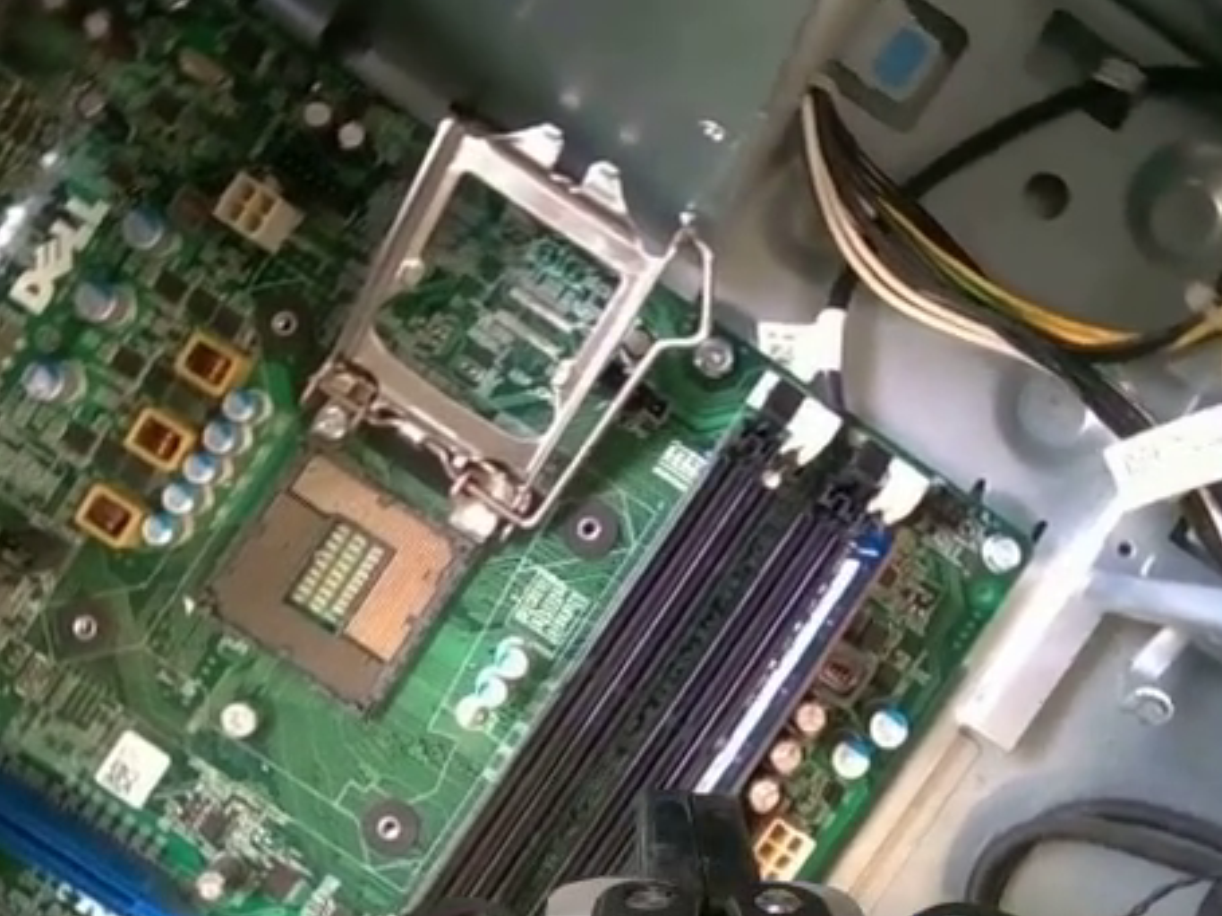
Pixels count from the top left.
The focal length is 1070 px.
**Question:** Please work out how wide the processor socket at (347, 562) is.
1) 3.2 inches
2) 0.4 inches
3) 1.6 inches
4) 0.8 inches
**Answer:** 3

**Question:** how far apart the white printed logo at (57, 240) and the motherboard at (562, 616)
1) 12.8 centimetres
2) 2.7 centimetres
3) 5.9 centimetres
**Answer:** 1

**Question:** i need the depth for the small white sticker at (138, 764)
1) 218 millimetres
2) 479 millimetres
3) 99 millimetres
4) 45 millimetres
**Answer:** 1

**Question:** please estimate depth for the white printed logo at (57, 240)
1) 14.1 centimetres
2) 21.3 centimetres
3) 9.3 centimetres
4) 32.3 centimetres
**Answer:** 2

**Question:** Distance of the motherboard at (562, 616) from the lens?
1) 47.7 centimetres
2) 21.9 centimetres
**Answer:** 2

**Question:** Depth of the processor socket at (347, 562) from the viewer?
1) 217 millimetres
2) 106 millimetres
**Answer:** 1

